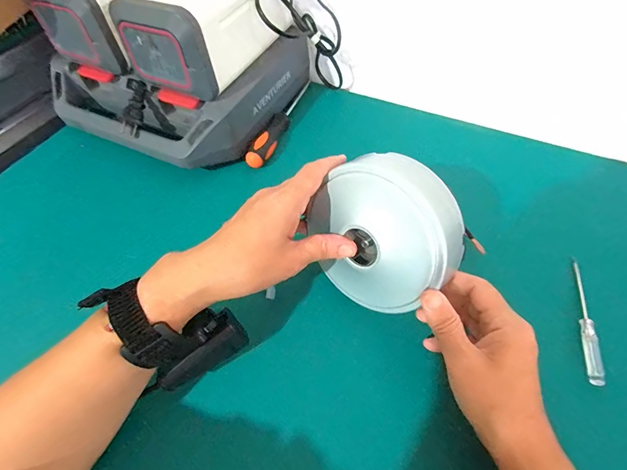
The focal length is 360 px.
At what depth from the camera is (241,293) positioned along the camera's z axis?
0.246 m

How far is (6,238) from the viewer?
17.75 inches

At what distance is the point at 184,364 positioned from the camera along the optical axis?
269 mm

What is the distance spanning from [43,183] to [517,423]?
56.6cm

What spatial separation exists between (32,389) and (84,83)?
41.1 cm

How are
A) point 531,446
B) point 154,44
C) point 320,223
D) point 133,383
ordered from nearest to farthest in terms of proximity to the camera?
1. point 531,446
2. point 133,383
3. point 320,223
4. point 154,44

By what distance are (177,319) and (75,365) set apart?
0.220 ft

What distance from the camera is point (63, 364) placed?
0.228m

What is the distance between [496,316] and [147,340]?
23.7cm

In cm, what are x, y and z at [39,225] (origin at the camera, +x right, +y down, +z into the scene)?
(-35.7, -1.2, 46.9)

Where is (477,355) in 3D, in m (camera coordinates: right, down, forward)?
(0.110, 0.081, 0.242)

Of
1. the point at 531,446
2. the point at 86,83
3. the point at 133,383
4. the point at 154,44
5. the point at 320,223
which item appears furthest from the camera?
the point at 86,83

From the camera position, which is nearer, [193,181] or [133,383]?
[133,383]

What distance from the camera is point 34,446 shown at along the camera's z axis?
0.218 meters

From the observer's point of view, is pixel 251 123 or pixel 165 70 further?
pixel 251 123

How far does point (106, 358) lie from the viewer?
228 mm

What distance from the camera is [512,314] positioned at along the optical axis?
0.828ft

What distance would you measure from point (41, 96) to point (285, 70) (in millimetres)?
383

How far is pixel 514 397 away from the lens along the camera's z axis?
227mm

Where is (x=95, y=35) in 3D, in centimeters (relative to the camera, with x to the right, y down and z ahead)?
(-24.4, -22.3, 40.3)

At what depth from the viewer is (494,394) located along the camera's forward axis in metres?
0.228

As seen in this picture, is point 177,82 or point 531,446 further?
point 177,82

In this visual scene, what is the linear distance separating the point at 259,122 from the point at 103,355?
31.1 centimetres
